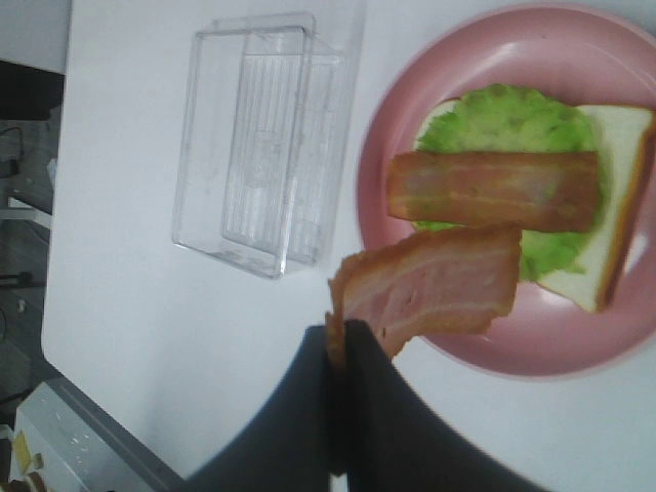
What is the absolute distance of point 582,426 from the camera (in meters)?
0.295

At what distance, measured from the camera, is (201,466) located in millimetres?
509

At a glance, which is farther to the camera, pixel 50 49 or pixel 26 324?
pixel 26 324

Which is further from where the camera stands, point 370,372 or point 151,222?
point 151,222

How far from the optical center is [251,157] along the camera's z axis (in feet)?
1.532

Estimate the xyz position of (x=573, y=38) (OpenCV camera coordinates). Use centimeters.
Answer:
(13.7, -10.5, 28.8)

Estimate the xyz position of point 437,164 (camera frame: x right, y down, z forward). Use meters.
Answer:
(0.068, -0.039, 0.319)

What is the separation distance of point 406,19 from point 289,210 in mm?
174

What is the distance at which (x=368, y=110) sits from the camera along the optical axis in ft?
1.279

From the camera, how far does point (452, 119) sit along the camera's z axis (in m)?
0.318

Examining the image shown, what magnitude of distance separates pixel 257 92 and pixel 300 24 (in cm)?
7.1

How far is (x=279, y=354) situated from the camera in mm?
444

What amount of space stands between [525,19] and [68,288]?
2.073 feet

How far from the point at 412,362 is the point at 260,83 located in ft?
0.893

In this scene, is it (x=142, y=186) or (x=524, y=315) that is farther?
(x=142, y=186)

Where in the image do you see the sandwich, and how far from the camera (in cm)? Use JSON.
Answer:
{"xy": [492, 190], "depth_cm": 29.8}

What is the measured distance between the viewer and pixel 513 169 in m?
0.290

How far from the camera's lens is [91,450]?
1.186 metres
